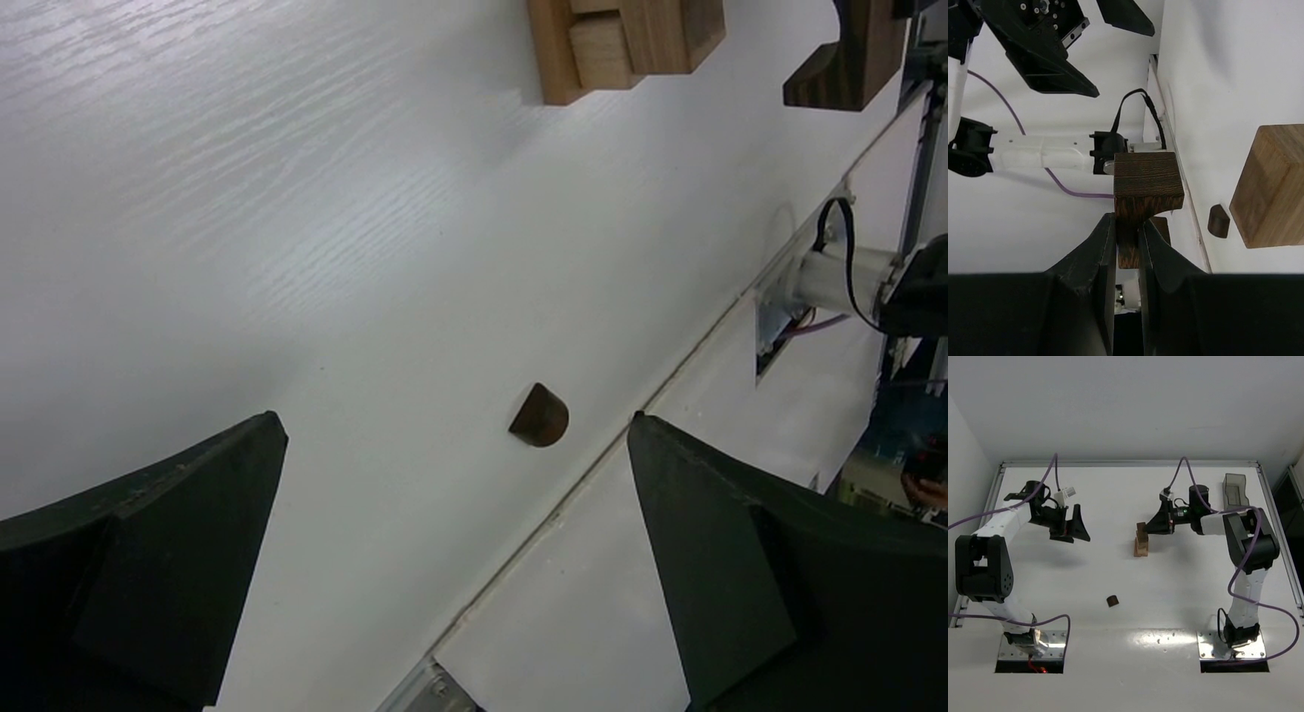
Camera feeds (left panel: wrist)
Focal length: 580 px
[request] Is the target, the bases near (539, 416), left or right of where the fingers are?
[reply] right
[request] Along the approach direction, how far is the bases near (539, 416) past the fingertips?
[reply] 11.9 centimetres
